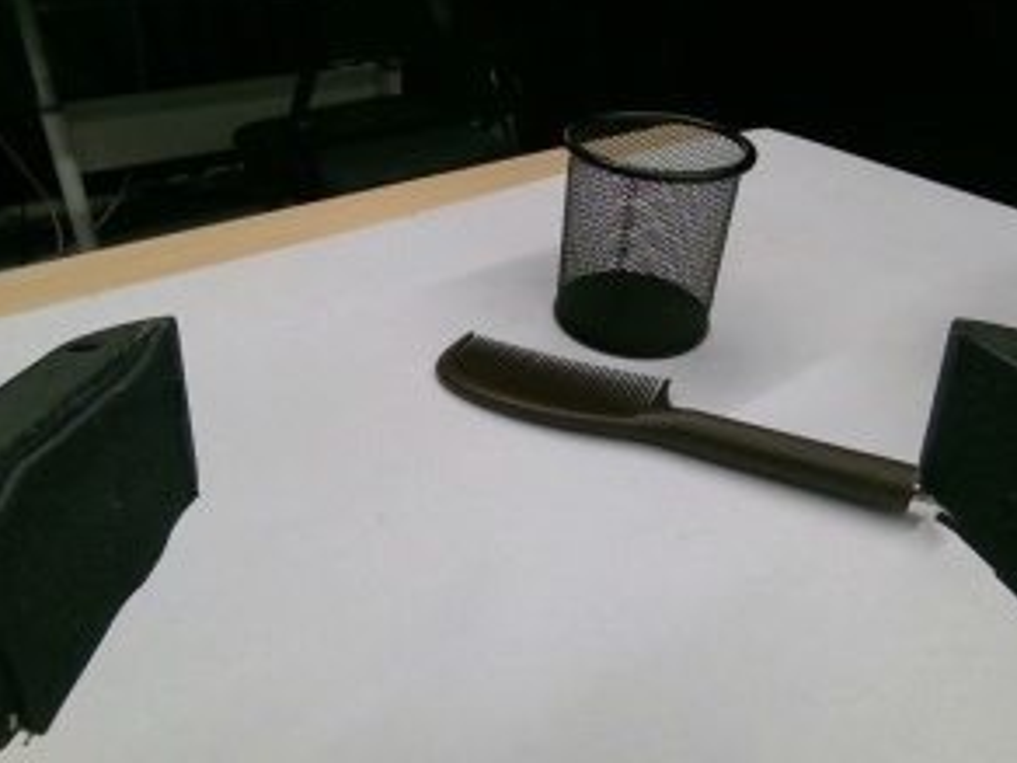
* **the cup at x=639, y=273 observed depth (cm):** 35.6
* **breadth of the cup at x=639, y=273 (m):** 0.075
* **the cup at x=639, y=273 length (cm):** 12.8
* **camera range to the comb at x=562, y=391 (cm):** 34.4
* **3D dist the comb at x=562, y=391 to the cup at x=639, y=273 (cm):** 6.7
